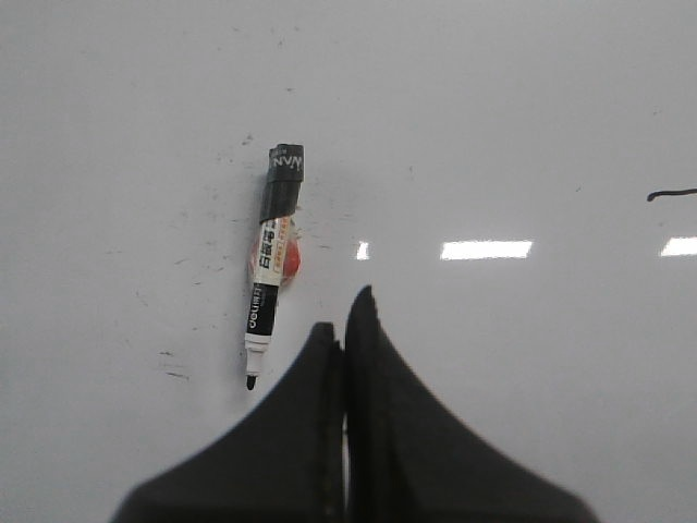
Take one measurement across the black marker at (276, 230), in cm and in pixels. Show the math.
Actual span ≈ 14.1 cm
Opposite edges: (254, 384), (289, 145)
Apparent span = √((289 - 254)² + (384 - 145)²) = 242 px
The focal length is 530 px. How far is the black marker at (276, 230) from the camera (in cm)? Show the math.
Distance = focal length × actual span / apparent span = 530 × 14.1 / 242 = 30.9 cm
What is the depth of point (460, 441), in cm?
7.4
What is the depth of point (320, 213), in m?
0.332
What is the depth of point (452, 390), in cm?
33.1
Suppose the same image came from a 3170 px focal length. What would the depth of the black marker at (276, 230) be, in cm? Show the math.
Distance = focal length × actual span / apparent span = 3170 × 14.1 / 242 = 184.7 cm
